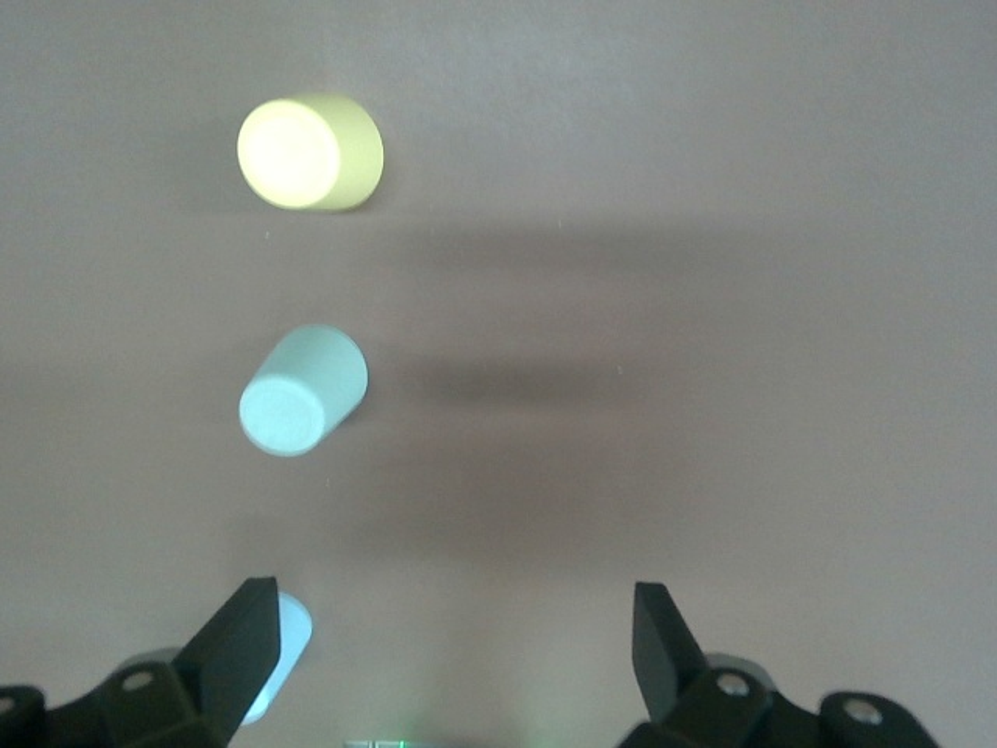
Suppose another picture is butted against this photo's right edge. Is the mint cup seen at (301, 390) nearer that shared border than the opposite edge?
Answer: No
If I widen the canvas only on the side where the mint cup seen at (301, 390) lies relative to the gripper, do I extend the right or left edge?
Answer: Left
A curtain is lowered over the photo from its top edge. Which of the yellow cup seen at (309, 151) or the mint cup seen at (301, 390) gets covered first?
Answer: The yellow cup
